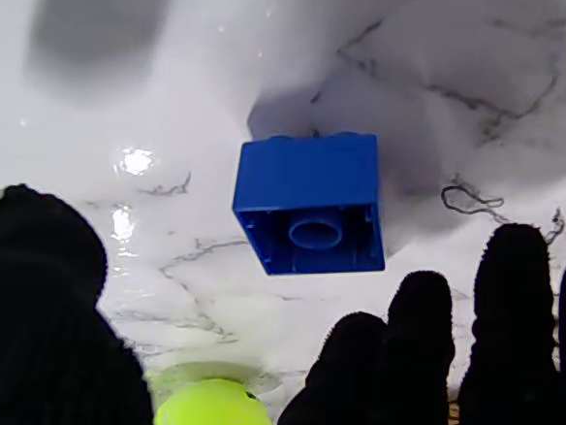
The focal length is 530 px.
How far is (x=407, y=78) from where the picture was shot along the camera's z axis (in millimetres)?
112

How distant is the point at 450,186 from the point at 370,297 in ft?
0.246

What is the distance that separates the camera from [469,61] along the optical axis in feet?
0.349

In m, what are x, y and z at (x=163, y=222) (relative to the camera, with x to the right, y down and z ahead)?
(-0.035, 0.003, 0.170)

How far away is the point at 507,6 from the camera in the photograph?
0.095m

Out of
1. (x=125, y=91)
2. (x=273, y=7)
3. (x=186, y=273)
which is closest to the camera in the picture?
(x=273, y=7)

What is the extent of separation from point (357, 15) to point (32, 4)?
2.37 inches

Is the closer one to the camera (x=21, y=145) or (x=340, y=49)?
(x=340, y=49)

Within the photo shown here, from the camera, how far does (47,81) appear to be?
126 millimetres

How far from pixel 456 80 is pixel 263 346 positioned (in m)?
0.181

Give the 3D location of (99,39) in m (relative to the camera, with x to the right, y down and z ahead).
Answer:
(-0.035, -0.034, 0.115)

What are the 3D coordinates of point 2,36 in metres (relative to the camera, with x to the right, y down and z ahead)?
(-0.054, -0.034, 0.117)

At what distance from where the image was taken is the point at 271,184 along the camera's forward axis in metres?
0.120

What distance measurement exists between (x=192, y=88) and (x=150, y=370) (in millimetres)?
214

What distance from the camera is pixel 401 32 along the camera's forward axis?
103 mm

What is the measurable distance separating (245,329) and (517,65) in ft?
0.558

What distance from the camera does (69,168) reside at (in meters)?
0.151

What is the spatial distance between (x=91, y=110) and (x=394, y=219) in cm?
8.4

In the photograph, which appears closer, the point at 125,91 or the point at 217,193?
the point at 125,91

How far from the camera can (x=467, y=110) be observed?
118mm

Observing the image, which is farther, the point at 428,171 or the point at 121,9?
the point at 428,171

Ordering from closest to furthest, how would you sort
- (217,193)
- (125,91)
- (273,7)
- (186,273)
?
(273,7), (125,91), (217,193), (186,273)

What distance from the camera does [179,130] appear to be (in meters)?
0.134
